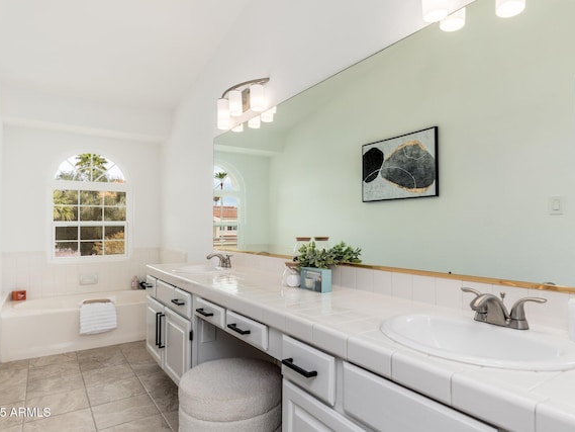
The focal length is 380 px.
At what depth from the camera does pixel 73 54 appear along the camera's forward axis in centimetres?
341

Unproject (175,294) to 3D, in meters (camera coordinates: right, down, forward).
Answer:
(-0.71, 0.50, 2.45)

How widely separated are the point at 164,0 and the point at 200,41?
571 mm

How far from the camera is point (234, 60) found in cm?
315

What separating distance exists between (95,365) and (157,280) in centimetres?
110

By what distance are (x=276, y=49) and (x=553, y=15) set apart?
176cm

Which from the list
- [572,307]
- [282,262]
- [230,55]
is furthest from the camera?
[230,55]

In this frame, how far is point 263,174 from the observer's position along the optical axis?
107 inches

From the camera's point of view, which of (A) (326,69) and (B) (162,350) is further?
(B) (162,350)

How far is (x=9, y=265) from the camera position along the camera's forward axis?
4.23m

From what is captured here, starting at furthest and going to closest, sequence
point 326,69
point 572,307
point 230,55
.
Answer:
point 230,55 → point 326,69 → point 572,307

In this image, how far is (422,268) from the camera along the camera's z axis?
1.55 m

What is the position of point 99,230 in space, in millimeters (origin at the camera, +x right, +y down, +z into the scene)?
(-2316, 175, 4776)

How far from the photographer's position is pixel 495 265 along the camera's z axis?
1.31 meters

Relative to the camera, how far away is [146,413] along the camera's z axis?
95.1 inches

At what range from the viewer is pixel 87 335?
375cm

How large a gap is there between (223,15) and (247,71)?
20.8 inches

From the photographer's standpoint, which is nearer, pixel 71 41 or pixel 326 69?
pixel 326 69

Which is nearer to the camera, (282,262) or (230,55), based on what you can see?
(282,262)

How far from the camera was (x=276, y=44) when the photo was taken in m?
2.57

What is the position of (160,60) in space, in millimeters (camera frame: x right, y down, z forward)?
(-1186, -1454, 3593)

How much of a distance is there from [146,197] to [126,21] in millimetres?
2415

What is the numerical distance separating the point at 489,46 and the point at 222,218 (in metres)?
2.41
